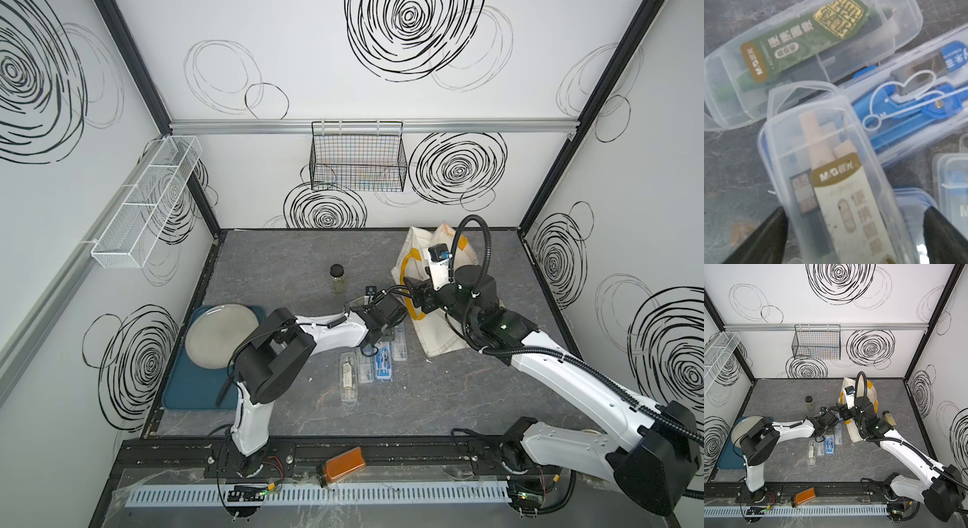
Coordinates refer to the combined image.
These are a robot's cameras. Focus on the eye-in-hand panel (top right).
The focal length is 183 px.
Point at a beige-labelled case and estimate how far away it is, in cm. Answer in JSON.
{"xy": [840, 199], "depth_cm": 7.6}
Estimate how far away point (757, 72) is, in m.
0.097
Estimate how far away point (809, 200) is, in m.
0.081
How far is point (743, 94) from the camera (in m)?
0.099
